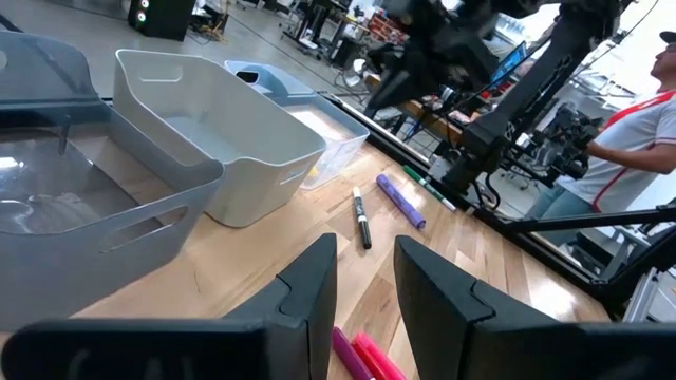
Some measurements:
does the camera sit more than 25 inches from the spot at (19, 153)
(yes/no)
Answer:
No.
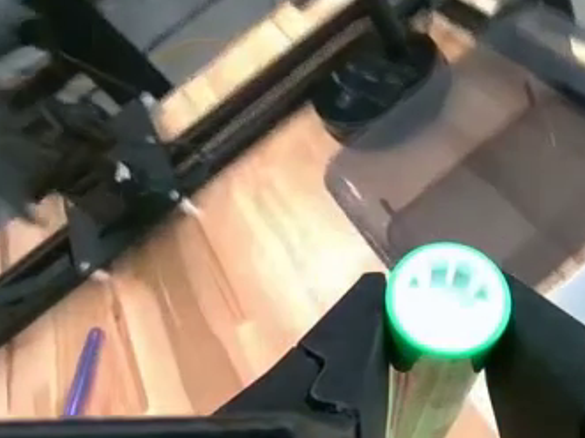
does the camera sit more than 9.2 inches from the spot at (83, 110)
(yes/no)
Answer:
Yes.
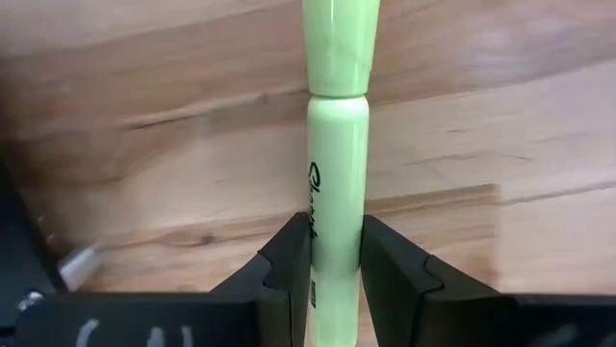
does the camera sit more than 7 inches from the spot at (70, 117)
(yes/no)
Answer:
No.
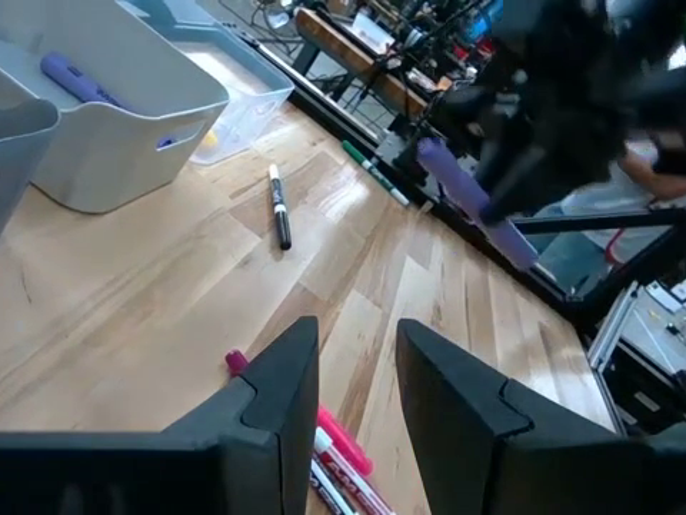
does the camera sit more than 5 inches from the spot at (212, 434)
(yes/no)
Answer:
No.
